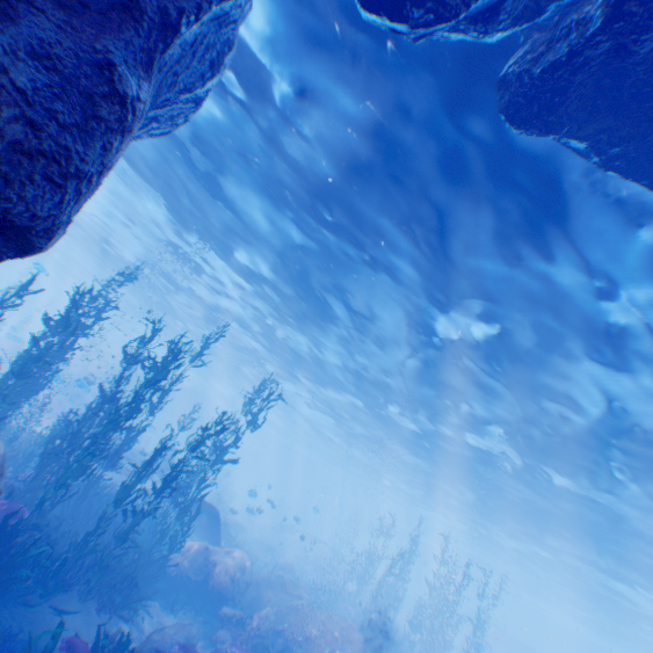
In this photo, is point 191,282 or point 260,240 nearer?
point 260,240

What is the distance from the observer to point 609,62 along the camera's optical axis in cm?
519

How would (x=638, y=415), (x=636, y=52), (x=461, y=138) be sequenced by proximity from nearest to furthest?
(x=636, y=52), (x=461, y=138), (x=638, y=415)

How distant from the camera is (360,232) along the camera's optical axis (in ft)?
41.9

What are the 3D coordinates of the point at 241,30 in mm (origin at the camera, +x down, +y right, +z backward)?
(-7250, -2107, -9361)

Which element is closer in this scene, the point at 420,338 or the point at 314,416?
the point at 420,338

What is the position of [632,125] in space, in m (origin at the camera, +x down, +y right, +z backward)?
(-2.97, 4.54, -5.82)

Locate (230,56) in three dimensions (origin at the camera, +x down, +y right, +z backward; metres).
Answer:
(-4.21, -1.52, -5.93)

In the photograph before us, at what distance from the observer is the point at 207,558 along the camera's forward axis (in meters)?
14.0

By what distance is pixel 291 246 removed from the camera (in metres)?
15.6

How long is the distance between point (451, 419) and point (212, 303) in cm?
1757

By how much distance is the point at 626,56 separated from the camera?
16.4ft

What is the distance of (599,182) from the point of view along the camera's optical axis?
7924 mm

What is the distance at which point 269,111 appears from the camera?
10.8 metres

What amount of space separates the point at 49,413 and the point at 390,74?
97.2ft

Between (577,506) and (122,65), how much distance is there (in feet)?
87.5

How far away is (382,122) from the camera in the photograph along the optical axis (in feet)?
30.6

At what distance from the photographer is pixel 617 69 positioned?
5.33 m

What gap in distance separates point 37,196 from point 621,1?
21.1ft

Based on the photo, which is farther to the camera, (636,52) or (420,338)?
(420,338)

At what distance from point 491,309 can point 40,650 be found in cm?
1398

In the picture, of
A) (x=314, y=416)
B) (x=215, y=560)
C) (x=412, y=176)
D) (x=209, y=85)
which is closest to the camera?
(x=209, y=85)

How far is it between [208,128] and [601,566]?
120 ft
